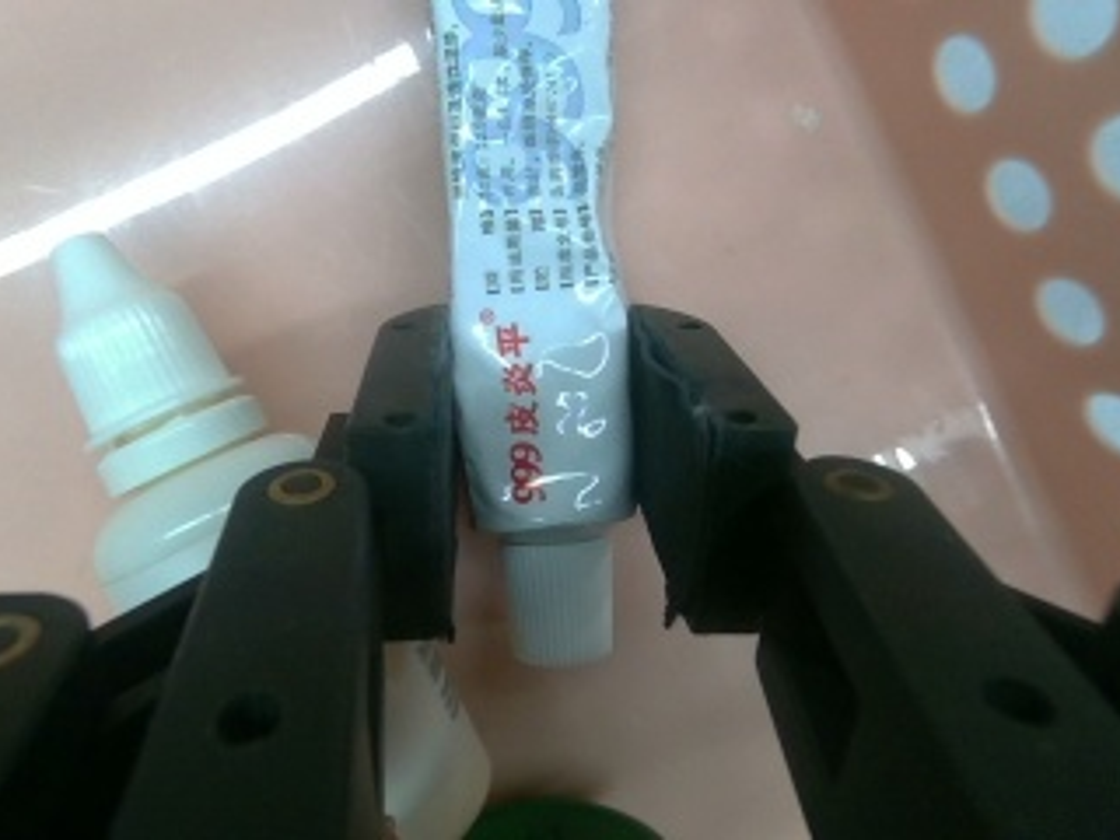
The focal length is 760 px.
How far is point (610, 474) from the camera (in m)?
0.091
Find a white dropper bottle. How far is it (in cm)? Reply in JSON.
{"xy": [152, 435], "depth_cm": 8.6}
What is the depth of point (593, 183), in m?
0.091
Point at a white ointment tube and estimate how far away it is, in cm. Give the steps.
Position in the image: (530, 299)
Edge pixels: (453, 335), (628, 325)
Span in pixels = √((628 − 453)² + (335 − 325)²) = 175 px
Physical span ≈ 2.1 cm
Distance from the camera = focal length × physical span ÷ span in pixels = 760 × 2.1 ÷ 175 = 9.1 cm
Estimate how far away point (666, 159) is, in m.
0.105
